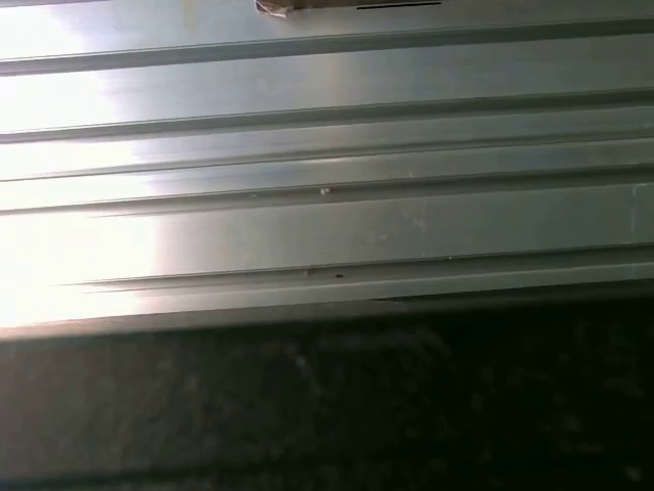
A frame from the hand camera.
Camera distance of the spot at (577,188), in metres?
0.207 metres from the camera.
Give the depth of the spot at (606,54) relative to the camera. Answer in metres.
I'd say 0.211 metres.
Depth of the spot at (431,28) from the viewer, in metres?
0.211 metres, roughly.
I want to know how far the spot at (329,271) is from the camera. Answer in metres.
Somewhere near 0.206 metres.
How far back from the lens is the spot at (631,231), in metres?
Roughly 0.206 metres.
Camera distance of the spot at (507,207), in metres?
0.206 metres from the camera.
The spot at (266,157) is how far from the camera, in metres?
The spot at (266,157) sits about 0.207 metres away.
